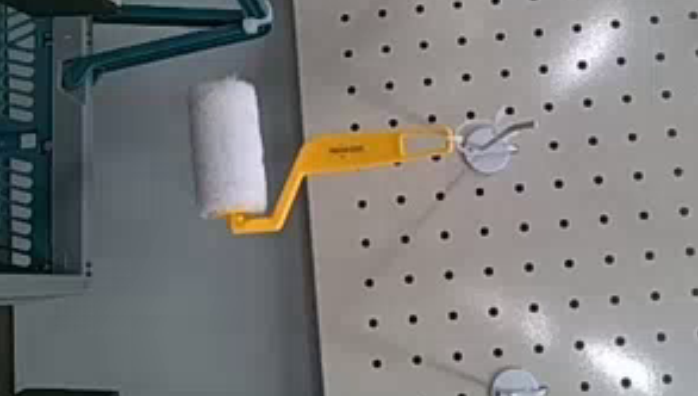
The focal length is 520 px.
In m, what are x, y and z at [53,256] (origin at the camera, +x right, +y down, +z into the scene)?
(-0.160, 0.032, 0.285)

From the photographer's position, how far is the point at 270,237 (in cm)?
41.3

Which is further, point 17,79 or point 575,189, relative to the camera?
point 575,189

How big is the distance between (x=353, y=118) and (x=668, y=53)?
0.238m

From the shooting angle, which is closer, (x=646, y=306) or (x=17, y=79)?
(x=17, y=79)

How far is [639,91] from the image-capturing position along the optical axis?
1.215 ft

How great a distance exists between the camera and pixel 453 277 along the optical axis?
14.55 inches

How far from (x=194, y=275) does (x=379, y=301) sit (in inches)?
6.00

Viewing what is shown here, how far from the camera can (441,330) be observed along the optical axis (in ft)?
1.203

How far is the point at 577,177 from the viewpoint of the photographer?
368 millimetres

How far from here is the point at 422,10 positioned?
15.50 inches

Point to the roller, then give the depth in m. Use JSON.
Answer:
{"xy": [232, 149], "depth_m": 0.304}

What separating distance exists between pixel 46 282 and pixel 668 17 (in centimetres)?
43.9

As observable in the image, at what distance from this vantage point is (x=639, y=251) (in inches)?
14.12

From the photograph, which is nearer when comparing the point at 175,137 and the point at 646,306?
the point at 646,306

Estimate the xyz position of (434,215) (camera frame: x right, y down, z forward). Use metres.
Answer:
(0.063, 0.013, 0.376)

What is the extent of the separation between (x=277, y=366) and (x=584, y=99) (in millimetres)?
308

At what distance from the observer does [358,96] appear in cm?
39.1
